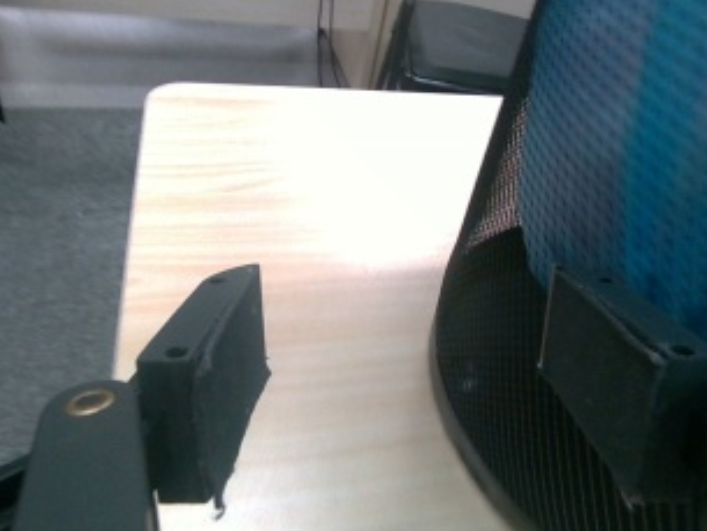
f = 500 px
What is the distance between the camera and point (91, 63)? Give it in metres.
1.582

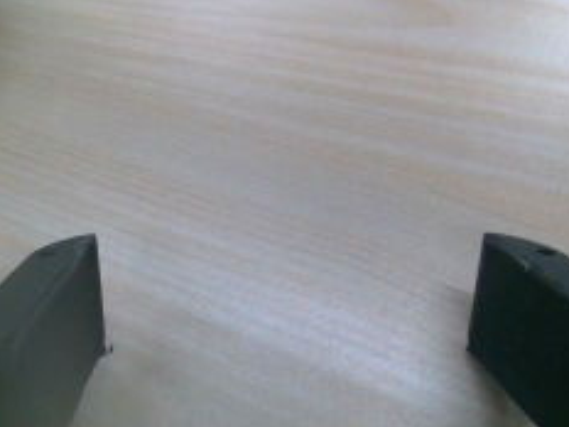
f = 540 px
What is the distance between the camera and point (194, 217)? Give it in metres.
0.127

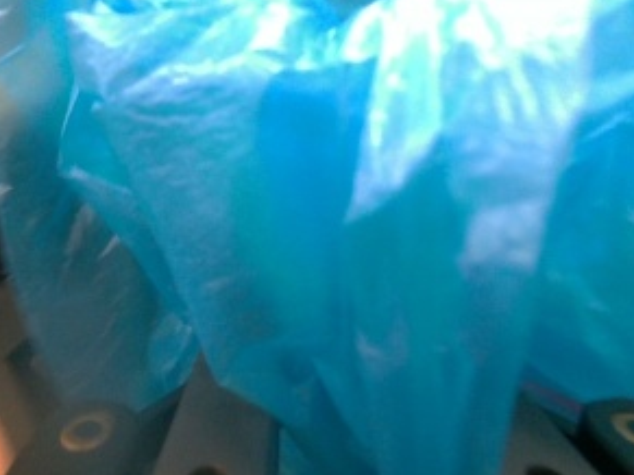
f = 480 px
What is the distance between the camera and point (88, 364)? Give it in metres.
0.092

